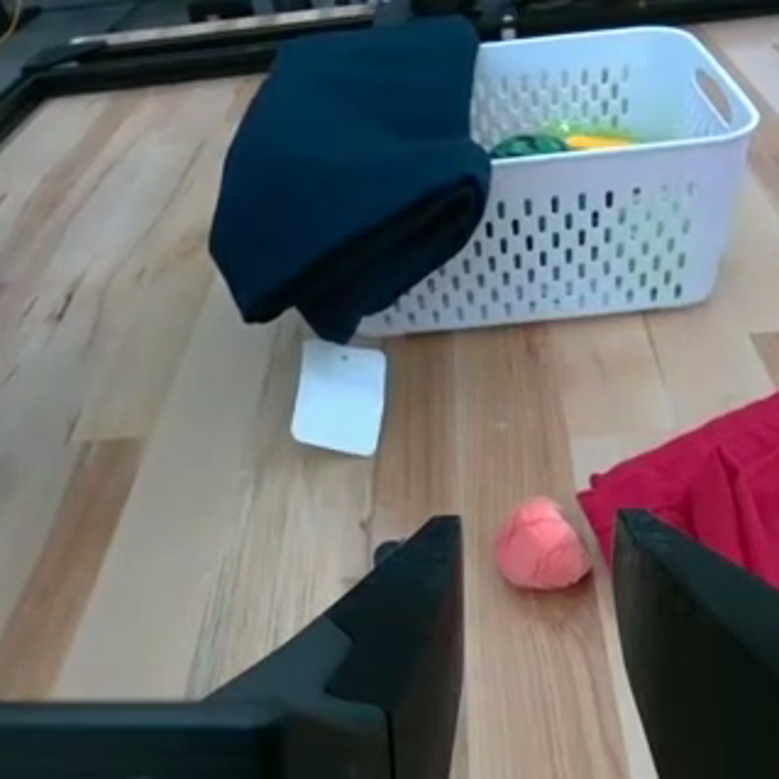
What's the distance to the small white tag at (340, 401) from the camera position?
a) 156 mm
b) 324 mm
b) 324 mm
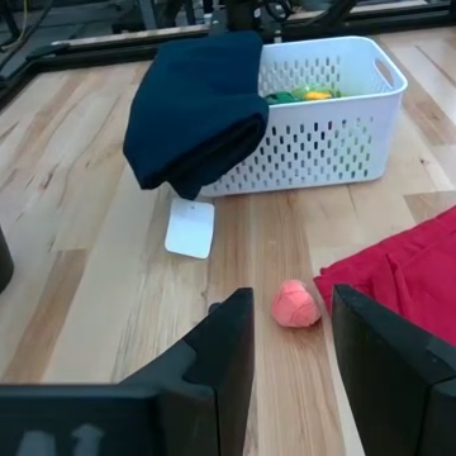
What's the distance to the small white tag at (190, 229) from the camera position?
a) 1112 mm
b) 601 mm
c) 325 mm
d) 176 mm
c) 325 mm
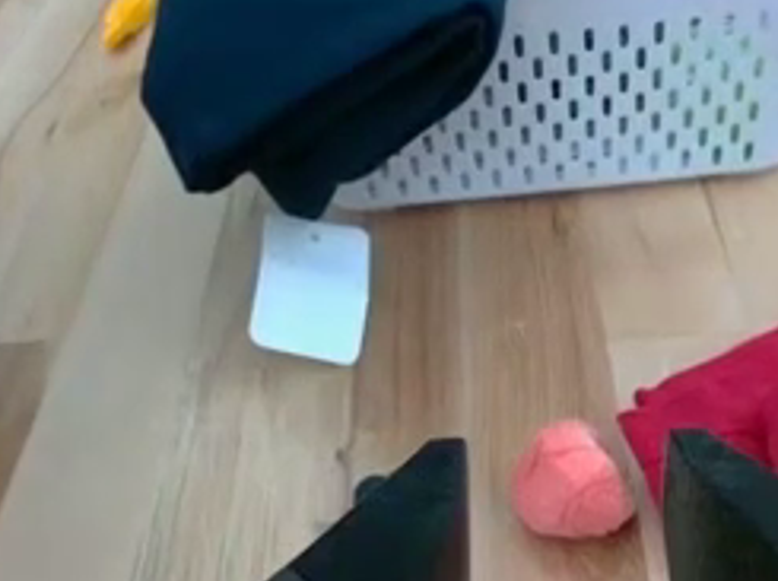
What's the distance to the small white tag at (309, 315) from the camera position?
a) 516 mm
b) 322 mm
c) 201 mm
b) 322 mm
